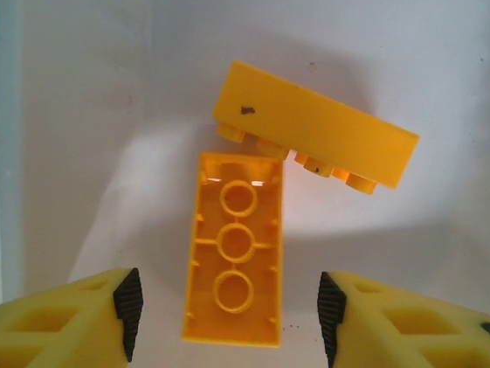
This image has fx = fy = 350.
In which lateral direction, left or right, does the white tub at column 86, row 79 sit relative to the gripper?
For the white tub at column 86, row 79, it's left.
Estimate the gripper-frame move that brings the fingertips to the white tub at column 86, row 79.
The gripper should go 4.3 centimeters left, 4.9 centimeters up and 3.3 centimeters forward.
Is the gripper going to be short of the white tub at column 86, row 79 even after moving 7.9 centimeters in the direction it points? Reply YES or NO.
NO.
